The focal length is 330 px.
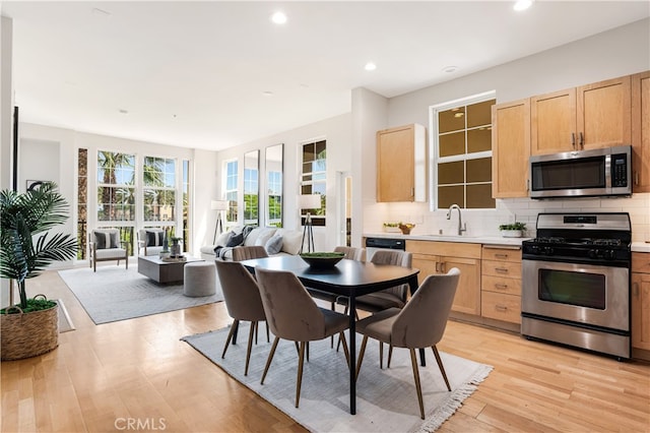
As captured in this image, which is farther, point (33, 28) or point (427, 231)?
point (427, 231)

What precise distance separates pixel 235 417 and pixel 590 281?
3061mm

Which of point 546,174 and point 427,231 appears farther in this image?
point 427,231

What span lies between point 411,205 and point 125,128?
240 inches

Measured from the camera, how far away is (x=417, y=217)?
4734 mm

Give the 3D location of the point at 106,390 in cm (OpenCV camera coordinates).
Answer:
(-148, 118, 227)

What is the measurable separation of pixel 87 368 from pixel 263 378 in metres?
1.44

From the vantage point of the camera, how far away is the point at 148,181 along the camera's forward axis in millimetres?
8438

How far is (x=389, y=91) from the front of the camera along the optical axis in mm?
4797

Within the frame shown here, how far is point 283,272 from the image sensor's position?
2.00 metres

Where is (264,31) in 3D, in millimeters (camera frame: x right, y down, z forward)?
(-586, -1796, 3240)

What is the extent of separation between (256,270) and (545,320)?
2.76 meters

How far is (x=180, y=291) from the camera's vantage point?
508cm

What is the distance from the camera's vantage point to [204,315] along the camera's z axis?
3.96 m

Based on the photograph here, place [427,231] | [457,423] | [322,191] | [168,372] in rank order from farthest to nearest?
[322,191], [427,231], [168,372], [457,423]

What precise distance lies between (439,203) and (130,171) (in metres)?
7.36

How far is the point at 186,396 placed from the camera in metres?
2.19

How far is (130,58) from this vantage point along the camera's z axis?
3865mm

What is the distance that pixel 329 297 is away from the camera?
9.80 feet

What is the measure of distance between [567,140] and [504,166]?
0.60 m

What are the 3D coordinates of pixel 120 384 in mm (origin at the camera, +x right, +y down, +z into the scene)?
(-1438, 1181, 2350)

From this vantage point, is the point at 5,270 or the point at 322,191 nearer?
the point at 5,270

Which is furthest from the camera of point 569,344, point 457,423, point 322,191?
point 322,191
